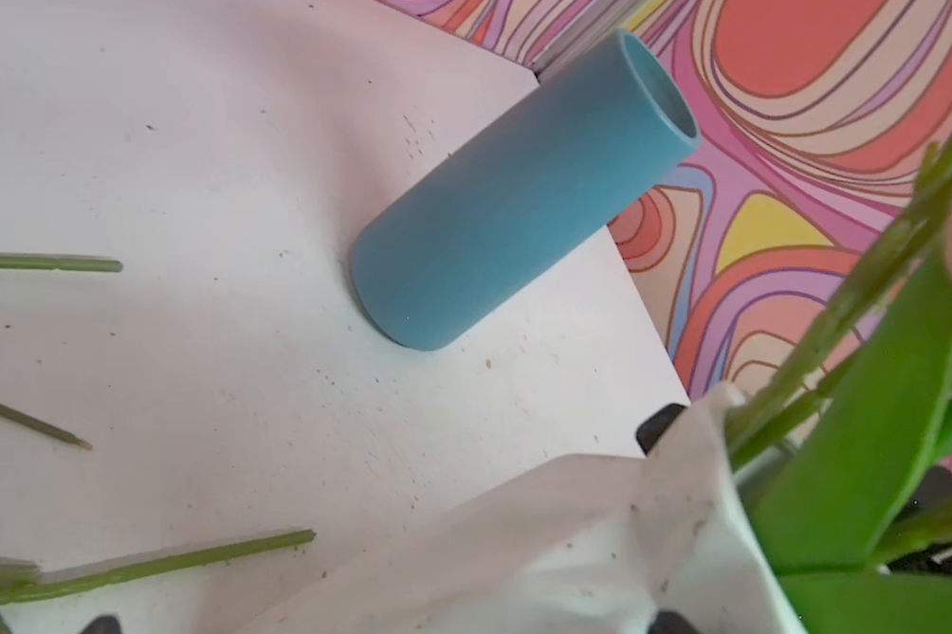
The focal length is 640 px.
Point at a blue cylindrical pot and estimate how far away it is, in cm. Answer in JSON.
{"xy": [578, 150], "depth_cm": 32.8}
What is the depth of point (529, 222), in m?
0.35
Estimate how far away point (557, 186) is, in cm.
34.0
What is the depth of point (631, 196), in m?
0.34
